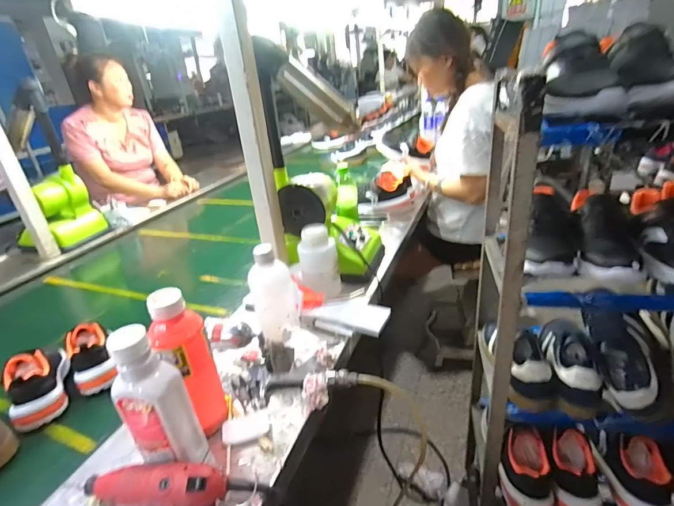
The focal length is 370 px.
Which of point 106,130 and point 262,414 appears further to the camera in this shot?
point 106,130

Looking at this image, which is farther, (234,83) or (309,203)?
(309,203)

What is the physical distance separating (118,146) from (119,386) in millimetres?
1760

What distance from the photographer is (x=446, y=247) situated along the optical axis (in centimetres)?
141.9

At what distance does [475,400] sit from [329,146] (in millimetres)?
2065

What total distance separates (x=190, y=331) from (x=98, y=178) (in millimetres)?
1634

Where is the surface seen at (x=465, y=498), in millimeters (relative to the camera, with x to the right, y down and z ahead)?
(389, 740, 1128)

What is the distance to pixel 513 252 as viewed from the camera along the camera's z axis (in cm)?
54.9

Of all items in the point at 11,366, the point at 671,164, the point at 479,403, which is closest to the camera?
the point at 11,366

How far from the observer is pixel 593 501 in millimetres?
730

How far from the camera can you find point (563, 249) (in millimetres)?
620

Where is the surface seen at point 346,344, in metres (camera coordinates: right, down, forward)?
(0.017, 0.166, 0.680)

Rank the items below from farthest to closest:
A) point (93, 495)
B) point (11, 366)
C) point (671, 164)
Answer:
point (671, 164) > point (11, 366) > point (93, 495)

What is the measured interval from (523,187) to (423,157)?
0.976m

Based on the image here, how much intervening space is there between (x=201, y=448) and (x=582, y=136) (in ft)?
2.083

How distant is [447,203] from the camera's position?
1.392m

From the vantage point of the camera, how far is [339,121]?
0.736 m

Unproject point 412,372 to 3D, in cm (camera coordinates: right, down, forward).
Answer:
(33.3, 52.2, 164.1)

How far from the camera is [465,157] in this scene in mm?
1175

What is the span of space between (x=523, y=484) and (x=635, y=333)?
377mm

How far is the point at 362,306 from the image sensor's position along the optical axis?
771 mm

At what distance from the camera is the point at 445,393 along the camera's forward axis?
1534mm

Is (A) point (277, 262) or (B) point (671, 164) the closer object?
(A) point (277, 262)
